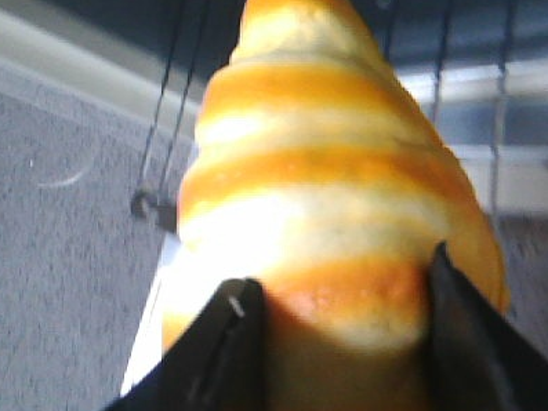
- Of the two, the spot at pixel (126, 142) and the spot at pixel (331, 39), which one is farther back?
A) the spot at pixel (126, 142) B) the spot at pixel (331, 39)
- A
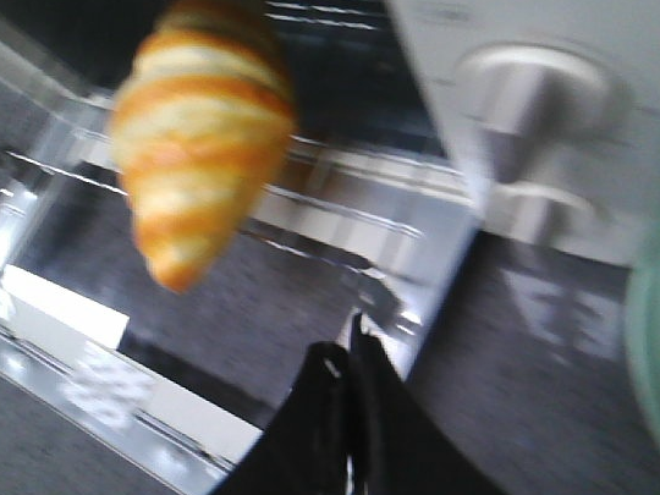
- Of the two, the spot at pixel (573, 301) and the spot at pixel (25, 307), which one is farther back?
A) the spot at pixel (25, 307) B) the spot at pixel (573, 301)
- A
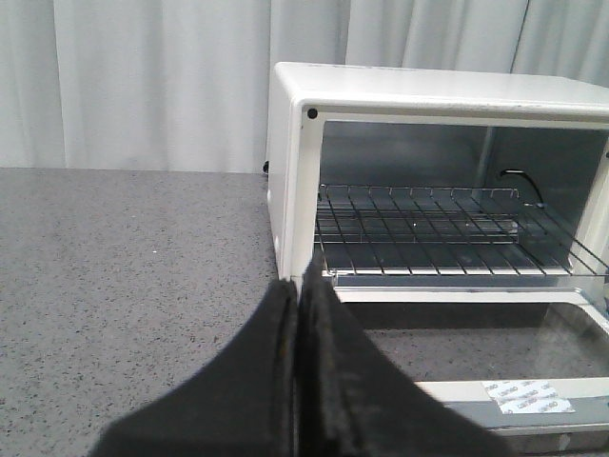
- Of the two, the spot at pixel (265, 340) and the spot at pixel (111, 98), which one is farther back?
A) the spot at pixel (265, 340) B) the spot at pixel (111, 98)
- B
